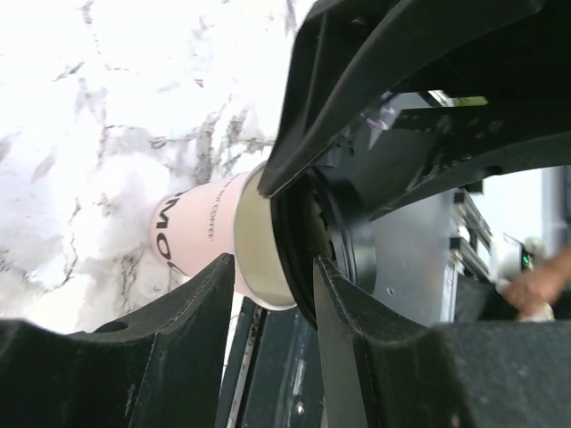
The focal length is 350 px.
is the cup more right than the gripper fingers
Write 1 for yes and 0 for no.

0

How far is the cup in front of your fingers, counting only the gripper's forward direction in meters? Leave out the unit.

0.038

